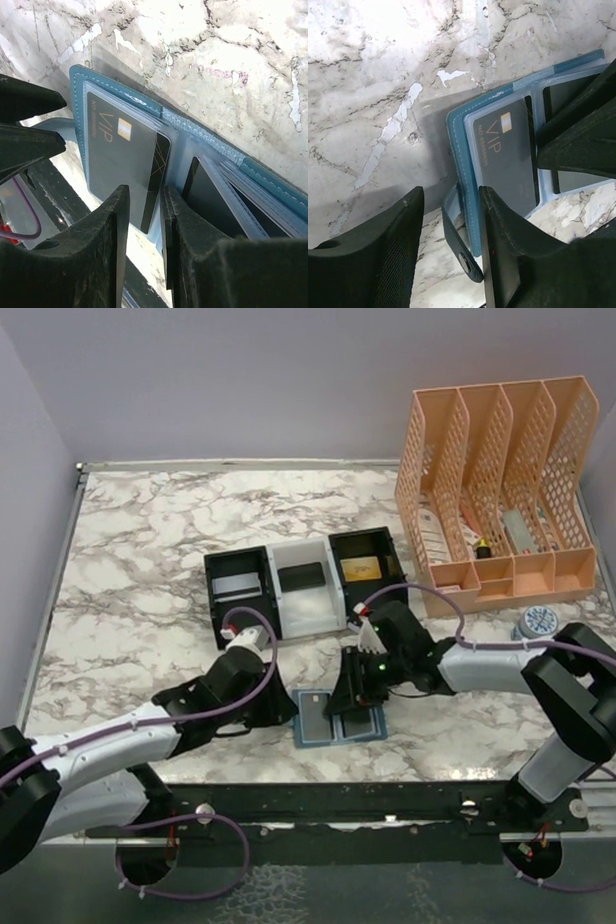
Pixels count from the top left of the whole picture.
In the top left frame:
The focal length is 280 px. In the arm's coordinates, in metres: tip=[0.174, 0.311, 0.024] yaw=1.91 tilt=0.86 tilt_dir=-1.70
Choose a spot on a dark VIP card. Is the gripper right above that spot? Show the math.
Dark VIP card: at (118, 154)
Where the gripper would land: (150, 187)
Offset right in the image ≈ -0.022 m
Offset up in the image ≈ 0.013 m
Image right, in the arm's axes = (cos(yaw), sin(yaw)) = (cos(1.91), sin(1.91)) = (-0.333, 0.943)
Image up, in the arm's axes = (-sin(yaw), cos(yaw)) = (-0.943, -0.333)
Move = offset right × image right + offset up × image up = -0.022 × (-0.333, 0.943) + 0.013 × (-0.943, -0.333) = (-0.005, -0.025) m
New position = tip + move = (0.174, 0.311) + (-0.005, -0.025) = (0.169, 0.286) m
Length of the move = √((-0.005)² + (-0.025)²) = 0.025 m
Lined up (within 0.02 m)? 0.025 ≥ 0.02, so no
